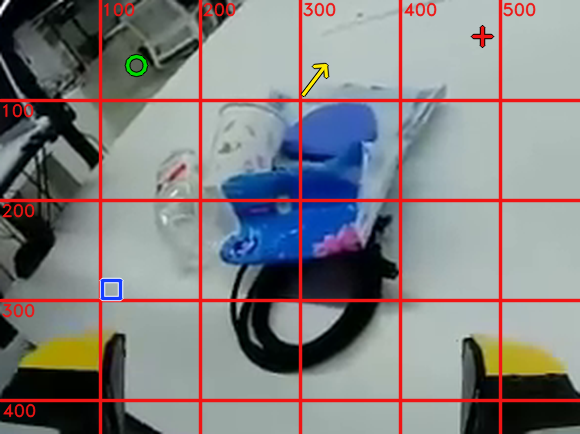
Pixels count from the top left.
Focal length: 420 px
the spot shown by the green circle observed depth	465.1 cm
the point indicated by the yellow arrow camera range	52.1 cm
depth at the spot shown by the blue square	42.8 cm
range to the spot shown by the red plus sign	38.1 cm
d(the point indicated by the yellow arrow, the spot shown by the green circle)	486.1 cm
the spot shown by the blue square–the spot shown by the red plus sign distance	49.4 cm
